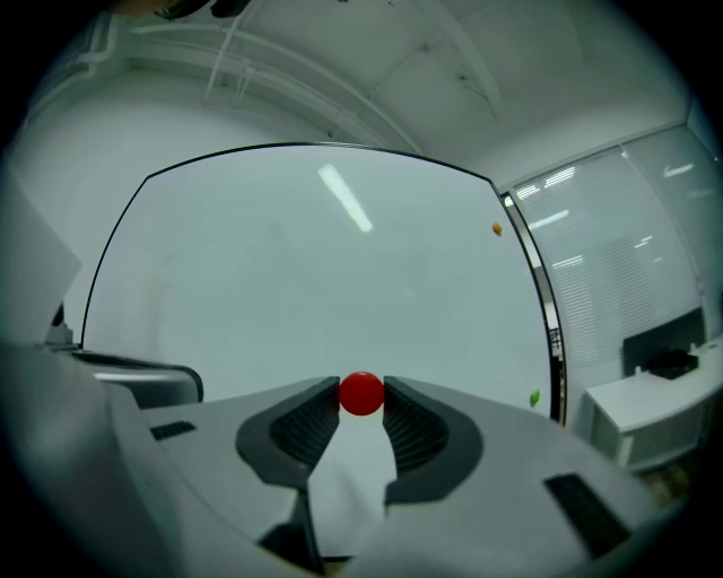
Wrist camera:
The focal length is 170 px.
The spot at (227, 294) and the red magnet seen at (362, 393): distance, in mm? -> about 239 mm
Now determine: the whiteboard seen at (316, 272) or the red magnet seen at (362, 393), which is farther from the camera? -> the whiteboard
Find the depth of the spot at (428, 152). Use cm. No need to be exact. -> about 178 cm
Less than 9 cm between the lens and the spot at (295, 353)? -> no
